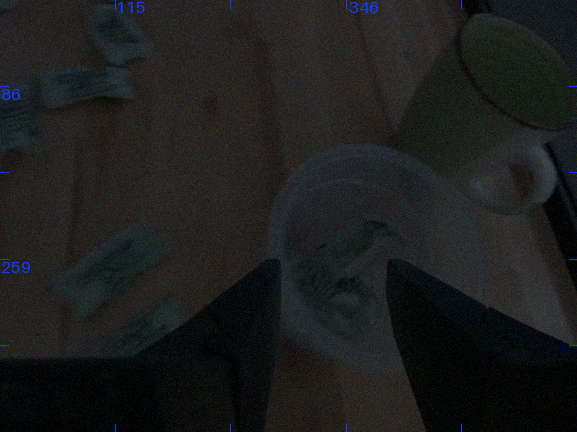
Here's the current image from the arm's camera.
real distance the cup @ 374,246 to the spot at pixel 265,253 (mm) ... 70
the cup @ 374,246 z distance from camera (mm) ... 218
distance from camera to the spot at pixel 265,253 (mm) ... 248
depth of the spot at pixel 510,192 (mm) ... 324
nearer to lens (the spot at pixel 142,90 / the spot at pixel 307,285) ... spot at pixel 307,285
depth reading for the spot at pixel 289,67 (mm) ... 316
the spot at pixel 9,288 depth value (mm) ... 206
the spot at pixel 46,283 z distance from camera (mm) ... 211
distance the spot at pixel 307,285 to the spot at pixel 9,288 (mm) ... 155
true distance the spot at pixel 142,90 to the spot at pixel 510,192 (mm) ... 301
